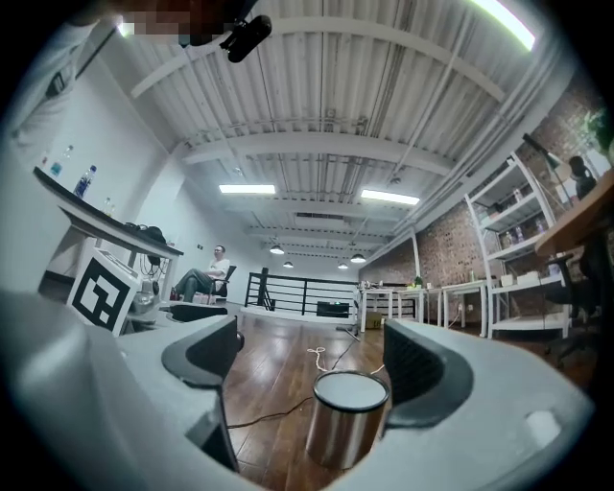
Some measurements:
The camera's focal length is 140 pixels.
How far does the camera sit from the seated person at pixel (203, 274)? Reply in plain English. Somewhere near 1.89 m.
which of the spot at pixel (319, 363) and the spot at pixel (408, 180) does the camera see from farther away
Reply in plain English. The spot at pixel (408, 180) is further.
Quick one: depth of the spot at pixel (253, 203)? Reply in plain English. Somewhere near 3.68 m.
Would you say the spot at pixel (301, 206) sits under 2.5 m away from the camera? No.
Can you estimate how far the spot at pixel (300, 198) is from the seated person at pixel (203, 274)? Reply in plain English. approx 2.79 m
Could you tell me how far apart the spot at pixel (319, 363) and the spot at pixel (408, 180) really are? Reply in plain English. Just about 3.53 m.
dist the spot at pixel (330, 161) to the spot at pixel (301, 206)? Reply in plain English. That's roughly 1.43 m.
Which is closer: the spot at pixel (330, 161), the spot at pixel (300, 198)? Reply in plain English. Should be the spot at pixel (330, 161).
